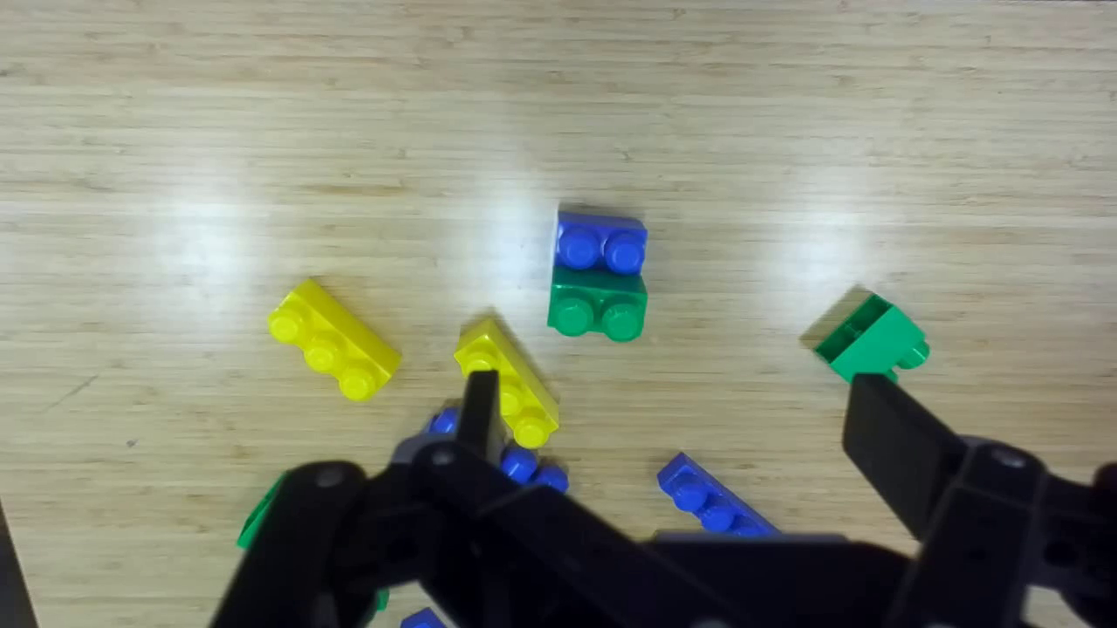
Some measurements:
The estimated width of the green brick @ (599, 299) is 0.04 m.
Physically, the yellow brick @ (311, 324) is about 0.09 m in length.
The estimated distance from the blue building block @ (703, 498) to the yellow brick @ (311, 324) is 0.33 m.
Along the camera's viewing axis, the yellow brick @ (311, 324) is 0.46 m out.
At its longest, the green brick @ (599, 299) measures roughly 0.06 m.
